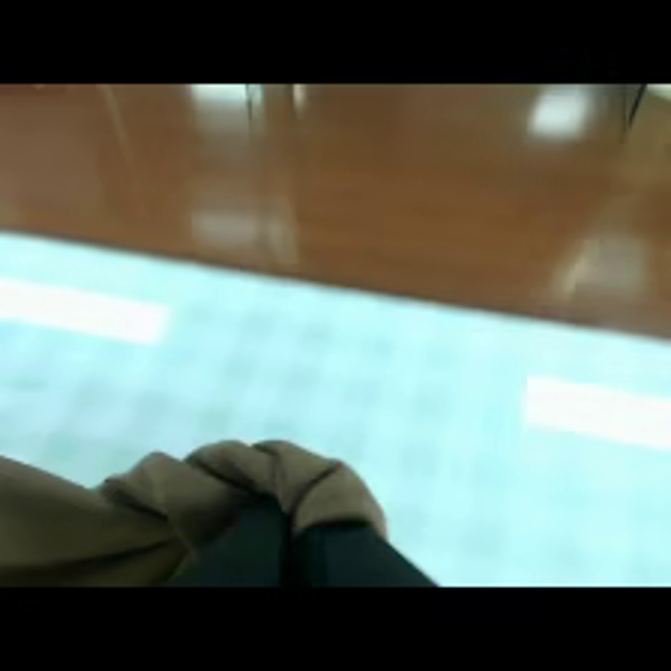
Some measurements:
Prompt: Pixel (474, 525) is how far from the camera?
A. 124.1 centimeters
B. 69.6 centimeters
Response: B

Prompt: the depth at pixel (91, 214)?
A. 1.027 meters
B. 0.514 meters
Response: A

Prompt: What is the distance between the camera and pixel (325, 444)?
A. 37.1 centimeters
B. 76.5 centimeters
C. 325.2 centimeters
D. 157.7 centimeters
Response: B

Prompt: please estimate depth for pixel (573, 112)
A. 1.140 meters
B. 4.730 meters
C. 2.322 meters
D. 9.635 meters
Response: A

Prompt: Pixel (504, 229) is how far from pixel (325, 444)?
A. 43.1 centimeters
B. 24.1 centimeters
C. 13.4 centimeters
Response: A

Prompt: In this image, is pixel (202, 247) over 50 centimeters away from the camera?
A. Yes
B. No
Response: A

